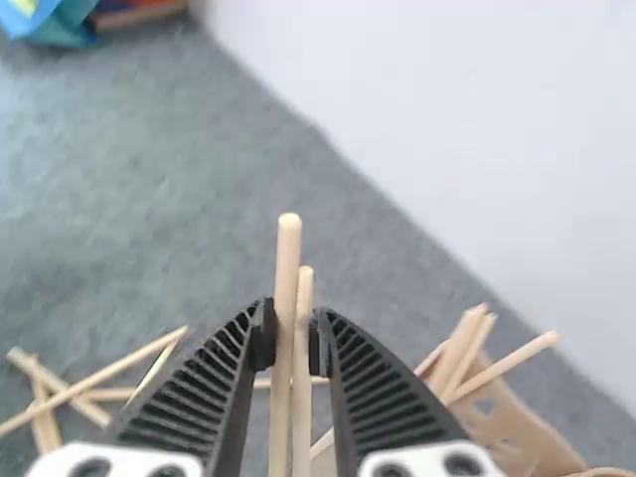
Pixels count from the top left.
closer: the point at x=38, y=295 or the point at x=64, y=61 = point at x=38, y=295
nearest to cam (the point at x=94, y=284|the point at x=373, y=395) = point at x=373, y=395
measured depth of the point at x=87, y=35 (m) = 0.469
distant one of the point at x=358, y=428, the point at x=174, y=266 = point at x=174, y=266
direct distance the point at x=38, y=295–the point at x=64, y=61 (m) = 0.261
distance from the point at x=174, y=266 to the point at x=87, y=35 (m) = 0.284
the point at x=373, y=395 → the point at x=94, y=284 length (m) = 0.311
